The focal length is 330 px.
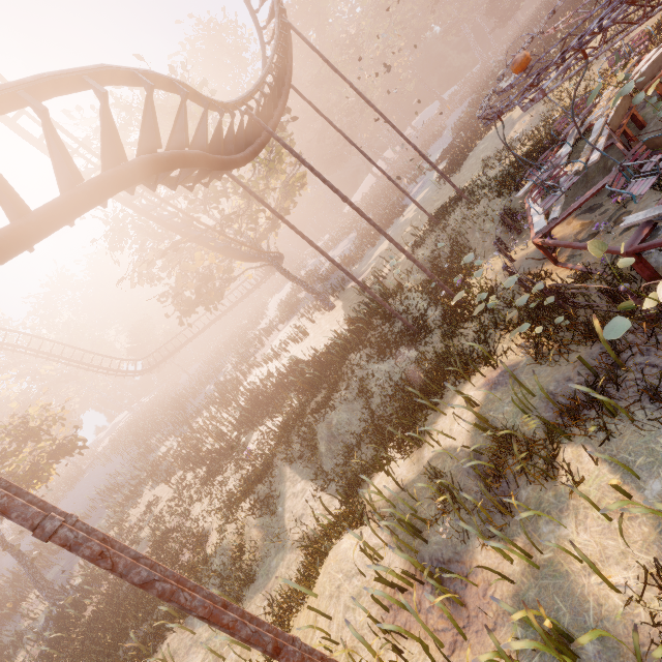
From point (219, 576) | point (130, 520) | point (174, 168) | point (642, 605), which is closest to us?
point (642, 605)

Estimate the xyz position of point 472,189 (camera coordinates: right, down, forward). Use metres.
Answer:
(7.40, -7.40, 17.34)

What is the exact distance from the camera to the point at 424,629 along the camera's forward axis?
5277 mm

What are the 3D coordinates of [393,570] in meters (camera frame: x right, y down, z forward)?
(1.19, 4.56, 6.31)

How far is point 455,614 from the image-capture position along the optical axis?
5.47 metres

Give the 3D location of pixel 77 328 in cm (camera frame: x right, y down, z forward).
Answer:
(-4121, -42, 5372)

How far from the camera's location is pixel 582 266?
8.58 m

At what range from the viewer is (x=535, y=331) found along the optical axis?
761cm

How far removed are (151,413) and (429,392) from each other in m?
43.4

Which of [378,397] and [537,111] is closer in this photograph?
[378,397]

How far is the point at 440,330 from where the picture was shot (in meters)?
12.6

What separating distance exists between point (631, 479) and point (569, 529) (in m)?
1.13

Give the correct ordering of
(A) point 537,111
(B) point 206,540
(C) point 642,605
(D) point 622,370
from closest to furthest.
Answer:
(C) point 642,605 → (D) point 622,370 → (B) point 206,540 → (A) point 537,111

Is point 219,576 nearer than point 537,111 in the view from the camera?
Yes

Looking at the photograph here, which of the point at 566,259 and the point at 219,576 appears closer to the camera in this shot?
the point at 566,259

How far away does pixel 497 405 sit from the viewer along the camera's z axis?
754 cm

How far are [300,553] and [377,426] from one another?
461 centimetres

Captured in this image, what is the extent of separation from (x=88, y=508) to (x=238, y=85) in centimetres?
6764

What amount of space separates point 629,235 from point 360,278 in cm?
2016

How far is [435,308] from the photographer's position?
13.7 meters

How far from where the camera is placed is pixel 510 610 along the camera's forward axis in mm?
4035

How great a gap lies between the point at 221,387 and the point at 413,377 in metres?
22.8

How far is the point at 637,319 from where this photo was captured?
6258mm
